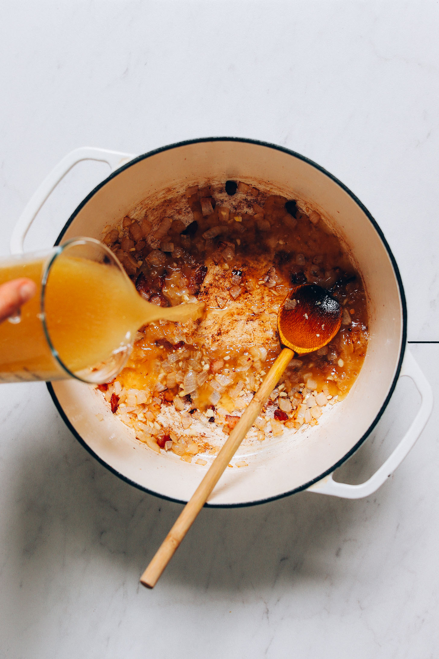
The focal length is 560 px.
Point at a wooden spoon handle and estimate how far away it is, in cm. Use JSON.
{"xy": [213, 472], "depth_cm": 41.7}
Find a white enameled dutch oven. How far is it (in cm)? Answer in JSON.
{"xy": [291, 447], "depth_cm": 48.0}
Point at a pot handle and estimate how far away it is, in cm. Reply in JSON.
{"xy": [397, 451], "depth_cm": 40.5}
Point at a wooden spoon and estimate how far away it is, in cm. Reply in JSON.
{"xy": [298, 337], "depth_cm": 47.9}
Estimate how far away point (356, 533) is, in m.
0.49
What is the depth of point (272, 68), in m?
0.49
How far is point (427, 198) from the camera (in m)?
0.49
